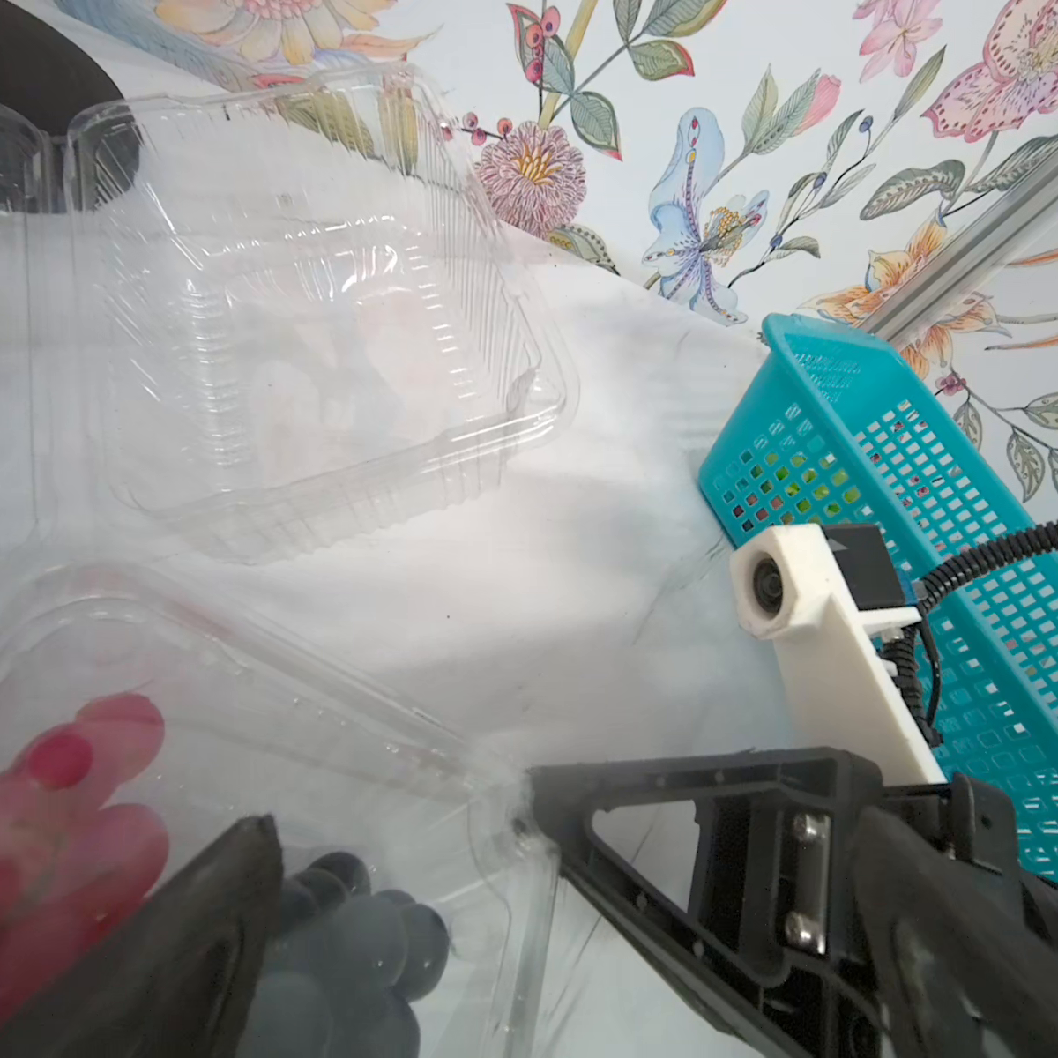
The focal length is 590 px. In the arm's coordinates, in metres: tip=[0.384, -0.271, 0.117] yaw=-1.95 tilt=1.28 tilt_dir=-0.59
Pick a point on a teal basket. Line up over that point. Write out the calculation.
Teal basket: pixel (838, 446)
Spot straight below the gripper: (344, 947)
Error right in the image ≈ 0.170 m
Error up in the image ≈ 0.203 m
Image right, in the arm's axes = (cos(yaw), sin(yaw)) = (cos(-1.95), sin(-1.95)) = (-0.370, -0.929)
Image up, in the arm's axes = (-sin(yaw), cos(yaw)) = (0.929, -0.370)
Move = error right × image right + error up × image up = 0.170 × (-0.370, -0.929) + 0.203 × (0.929, -0.370) = (0.126, -0.233) m
Goal = tip + move = (0.384, -0.271) + (0.126, -0.233) = (0.510, -0.504) m
Distance to move = √(0.126² + (-0.233)²) = 0.265 m
Lined up already (within 0.02 m)? 0.265 ≥ 0.02, so no
